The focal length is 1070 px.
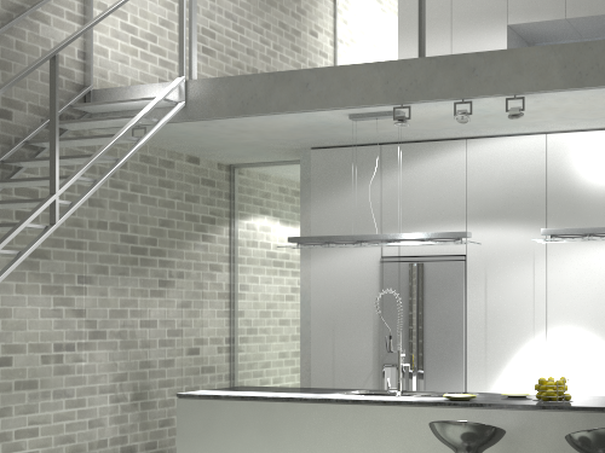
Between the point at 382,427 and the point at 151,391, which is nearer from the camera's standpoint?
the point at 382,427

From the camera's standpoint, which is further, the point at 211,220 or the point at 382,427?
the point at 211,220

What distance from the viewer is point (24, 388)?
7.90 m

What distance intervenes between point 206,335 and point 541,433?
4349 millimetres

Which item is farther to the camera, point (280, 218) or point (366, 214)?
point (280, 218)

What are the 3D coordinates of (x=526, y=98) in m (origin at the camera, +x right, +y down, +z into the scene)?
(1.51, -0.87, 7.23)

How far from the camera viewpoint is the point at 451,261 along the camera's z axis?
344 inches

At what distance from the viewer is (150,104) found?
7.90 metres

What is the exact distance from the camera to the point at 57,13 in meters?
8.45

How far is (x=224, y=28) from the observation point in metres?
10.6

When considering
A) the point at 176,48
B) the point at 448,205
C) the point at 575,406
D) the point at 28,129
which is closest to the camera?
the point at 575,406

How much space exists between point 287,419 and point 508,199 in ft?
8.87

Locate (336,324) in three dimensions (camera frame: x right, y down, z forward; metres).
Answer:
(0.30, 0.84, 9.21)

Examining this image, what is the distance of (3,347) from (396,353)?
311cm

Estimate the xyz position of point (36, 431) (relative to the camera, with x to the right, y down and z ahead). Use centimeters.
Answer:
(-194, 151, 799)

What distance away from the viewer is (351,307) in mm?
9152

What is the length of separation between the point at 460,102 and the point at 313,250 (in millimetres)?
2520

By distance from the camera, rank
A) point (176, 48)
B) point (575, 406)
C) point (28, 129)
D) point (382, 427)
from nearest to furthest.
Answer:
1. point (575, 406)
2. point (382, 427)
3. point (28, 129)
4. point (176, 48)

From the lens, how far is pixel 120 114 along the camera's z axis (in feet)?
28.0

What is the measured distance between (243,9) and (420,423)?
554cm

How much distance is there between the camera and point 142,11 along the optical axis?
371 inches

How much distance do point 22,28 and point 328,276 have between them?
3124 mm

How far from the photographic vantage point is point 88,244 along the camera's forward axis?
8.63 m
